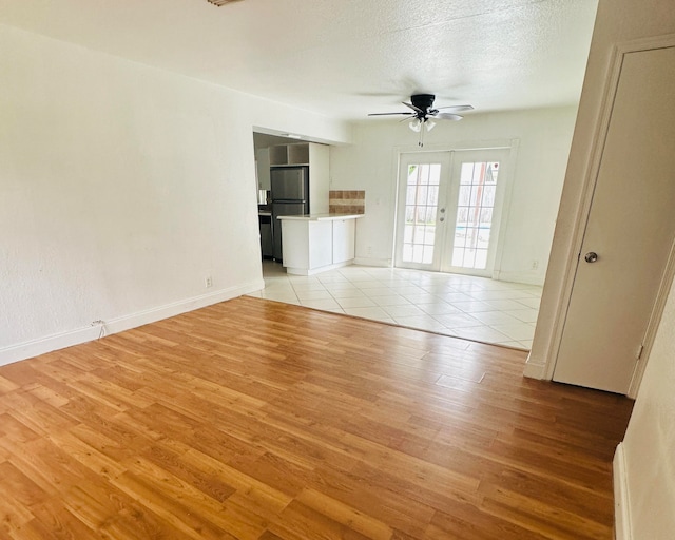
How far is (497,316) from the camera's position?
3.57 metres

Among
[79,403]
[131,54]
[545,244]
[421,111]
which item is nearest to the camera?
[79,403]

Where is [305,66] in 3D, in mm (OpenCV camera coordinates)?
(-281, -1775, 2969)

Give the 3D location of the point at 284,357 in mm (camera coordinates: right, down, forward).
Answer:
(-417, 682, 2660)

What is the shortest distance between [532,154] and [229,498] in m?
5.06

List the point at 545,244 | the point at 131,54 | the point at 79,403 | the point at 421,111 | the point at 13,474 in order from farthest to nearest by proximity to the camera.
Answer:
the point at 545,244 → the point at 421,111 → the point at 131,54 → the point at 79,403 → the point at 13,474

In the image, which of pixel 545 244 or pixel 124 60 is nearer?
pixel 124 60

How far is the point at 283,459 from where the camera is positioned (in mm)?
1629

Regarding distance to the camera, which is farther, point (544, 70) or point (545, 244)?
point (545, 244)

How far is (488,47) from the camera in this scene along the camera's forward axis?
2516mm

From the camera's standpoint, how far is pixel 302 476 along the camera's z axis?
5.03 ft

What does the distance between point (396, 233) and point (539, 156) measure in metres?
2.32

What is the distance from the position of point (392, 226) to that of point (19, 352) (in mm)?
4837

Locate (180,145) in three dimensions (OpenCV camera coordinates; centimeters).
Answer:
(-155, -123, 335)

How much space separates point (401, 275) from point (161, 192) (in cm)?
350

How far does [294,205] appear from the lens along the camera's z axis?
589cm

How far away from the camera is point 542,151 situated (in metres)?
4.50

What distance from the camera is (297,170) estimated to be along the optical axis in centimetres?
574

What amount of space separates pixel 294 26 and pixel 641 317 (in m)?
2.84

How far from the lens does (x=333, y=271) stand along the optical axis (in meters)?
5.62

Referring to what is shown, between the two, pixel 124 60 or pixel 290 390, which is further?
pixel 124 60

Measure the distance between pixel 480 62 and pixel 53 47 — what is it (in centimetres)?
326

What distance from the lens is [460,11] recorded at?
200 cm
